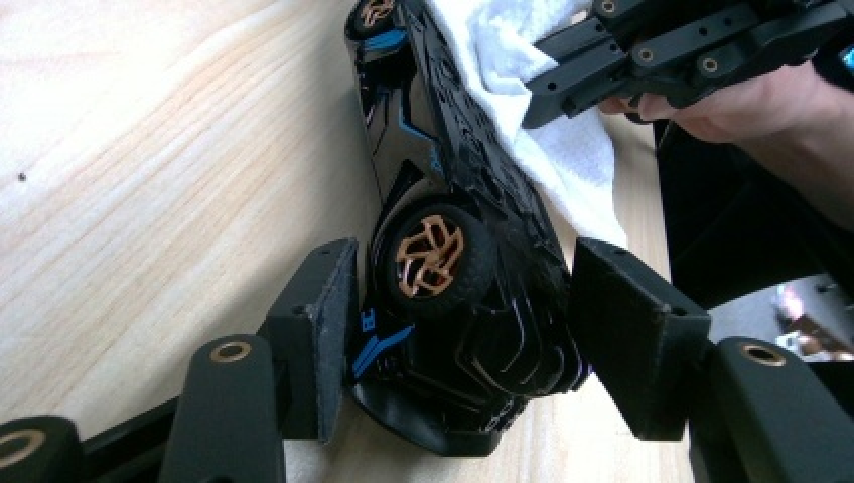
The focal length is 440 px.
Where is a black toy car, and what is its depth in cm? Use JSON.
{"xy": [460, 349], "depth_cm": 8.2}
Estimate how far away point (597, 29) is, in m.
0.150
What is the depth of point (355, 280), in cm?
9.3
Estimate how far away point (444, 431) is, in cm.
8.7
